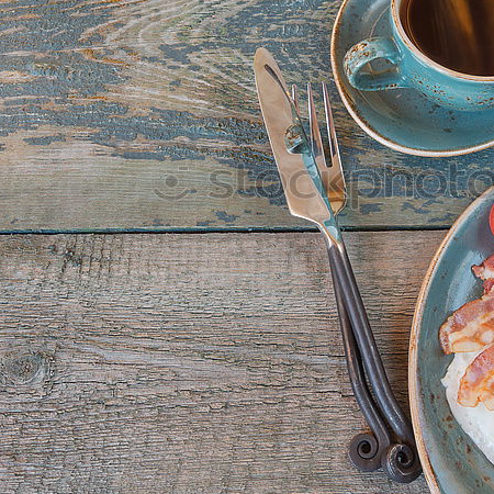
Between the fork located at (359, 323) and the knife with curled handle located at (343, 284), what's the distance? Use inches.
0.9 inches.
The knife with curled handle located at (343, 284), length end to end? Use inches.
9.6 inches.
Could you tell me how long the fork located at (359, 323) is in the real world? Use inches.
8.4 inches.
